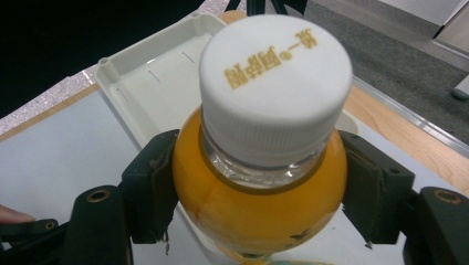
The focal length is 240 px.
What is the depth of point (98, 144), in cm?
31.9
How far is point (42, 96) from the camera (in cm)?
123.1
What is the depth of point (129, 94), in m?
0.357
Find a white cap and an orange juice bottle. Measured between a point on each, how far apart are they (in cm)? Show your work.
White cap: at (275, 67), depth: about 5.2 cm
Orange juice bottle: at (259, 165), depth: about 6.0 cm
Offset in the image plane: about 2.2 cm
Depth offset = 6.0 - 5.2 = 0.8 cm
Straight-line distance = sqrt(offset in the image plane^2 + depth offset^2) = sqrt(2.2^2 + 0.8^2) = 2.3 cm
